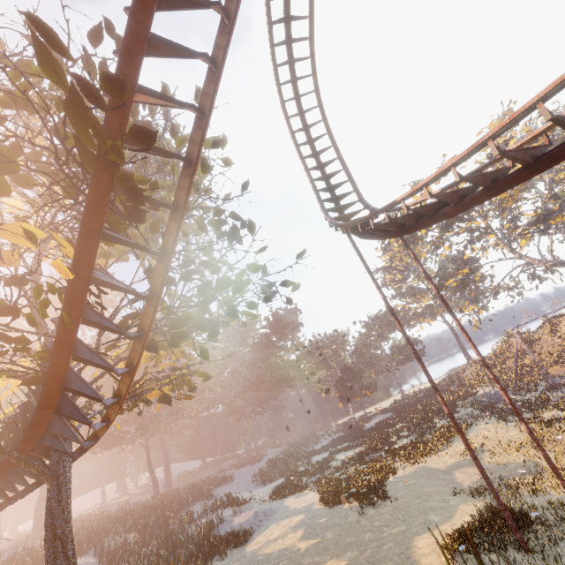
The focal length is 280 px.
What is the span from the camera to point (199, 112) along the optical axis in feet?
17.2

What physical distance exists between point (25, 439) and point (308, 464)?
2977 cm

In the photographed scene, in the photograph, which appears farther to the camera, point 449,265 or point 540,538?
point 449,265

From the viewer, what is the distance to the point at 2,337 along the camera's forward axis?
563cm

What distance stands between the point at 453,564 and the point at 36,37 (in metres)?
14.9

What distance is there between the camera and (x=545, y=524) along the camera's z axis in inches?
332

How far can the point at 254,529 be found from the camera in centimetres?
1834

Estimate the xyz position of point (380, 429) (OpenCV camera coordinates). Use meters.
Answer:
(11.12, 16.61, 31.92)

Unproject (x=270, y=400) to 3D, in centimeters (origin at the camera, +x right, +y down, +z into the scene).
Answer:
(-336, 3324, 7969)

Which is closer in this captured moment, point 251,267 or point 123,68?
point 123,68

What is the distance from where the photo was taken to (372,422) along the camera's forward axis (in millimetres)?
42656

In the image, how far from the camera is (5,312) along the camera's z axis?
5.07 m

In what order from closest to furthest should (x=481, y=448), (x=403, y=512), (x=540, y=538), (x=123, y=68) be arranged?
(x=123, y=68) → (x=540, y=538) → (x=403, y=512) → (x=481, y=448)

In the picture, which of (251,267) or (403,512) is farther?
(403,512)

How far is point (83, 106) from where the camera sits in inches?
163

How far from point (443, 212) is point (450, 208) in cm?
26

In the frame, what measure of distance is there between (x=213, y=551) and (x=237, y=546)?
58.4 inches

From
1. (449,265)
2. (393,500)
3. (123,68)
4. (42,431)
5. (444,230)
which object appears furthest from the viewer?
(449,265)

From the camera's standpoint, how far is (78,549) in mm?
23156

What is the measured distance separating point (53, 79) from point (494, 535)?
51.2 ft

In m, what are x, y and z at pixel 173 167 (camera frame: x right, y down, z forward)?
(-4.33, -4.58, 11.22)

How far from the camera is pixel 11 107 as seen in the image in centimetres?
568

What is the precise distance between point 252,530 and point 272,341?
44141 millimetres
